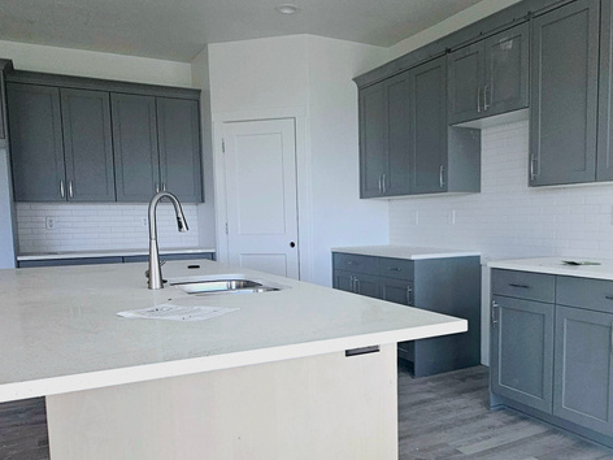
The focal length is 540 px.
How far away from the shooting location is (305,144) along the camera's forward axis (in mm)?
4799

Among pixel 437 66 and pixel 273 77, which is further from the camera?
pixel 273 77

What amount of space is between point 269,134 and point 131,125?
1321 millimetres

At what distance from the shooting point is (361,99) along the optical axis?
16.2ft

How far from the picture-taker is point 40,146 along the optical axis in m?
4.98

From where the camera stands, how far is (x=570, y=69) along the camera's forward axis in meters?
2.87

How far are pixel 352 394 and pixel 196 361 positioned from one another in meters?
0.59

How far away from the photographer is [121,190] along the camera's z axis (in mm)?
5245

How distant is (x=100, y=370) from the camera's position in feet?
3.46

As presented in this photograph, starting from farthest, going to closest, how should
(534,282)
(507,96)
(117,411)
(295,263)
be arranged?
(295,263), (507,96), (534,282), (117,411)

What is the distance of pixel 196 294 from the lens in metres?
2.18

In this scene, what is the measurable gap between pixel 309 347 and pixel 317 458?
45 centimetres

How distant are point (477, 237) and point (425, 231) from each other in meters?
0.71

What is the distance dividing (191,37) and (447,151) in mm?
2490

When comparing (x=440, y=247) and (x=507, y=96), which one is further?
(x=440, y=247)

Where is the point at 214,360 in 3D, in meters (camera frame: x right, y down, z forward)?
(-0.19, 0.28, 1.14)

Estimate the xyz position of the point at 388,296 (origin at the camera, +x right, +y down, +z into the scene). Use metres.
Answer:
(0.64, 0.52, 4.00)

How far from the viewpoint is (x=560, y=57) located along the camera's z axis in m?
2.93

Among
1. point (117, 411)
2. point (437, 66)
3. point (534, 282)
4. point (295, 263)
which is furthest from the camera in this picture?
point (295, 263)

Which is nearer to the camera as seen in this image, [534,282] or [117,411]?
[117,411]

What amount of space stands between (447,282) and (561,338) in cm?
131

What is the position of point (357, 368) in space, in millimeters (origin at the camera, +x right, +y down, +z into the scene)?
(157, 411, 1547)

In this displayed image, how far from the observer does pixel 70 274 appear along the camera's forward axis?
2941 mm
